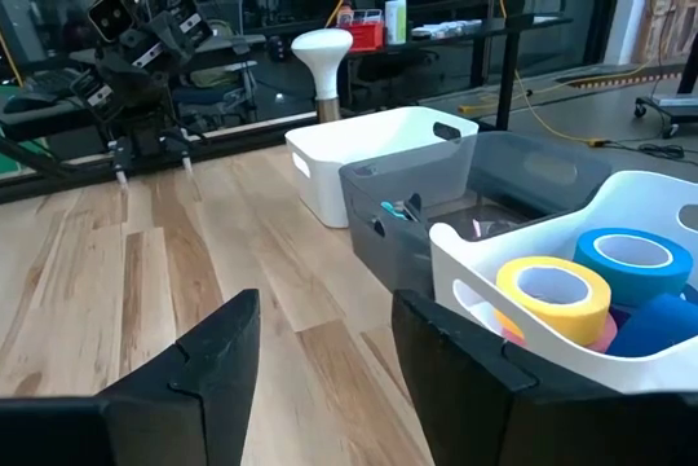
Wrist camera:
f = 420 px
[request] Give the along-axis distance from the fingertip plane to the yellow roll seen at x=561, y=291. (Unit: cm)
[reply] approximately 13.0 cm
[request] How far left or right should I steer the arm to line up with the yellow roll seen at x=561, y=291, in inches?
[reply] right by 6.1 in
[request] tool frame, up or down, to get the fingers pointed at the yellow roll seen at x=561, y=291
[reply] down
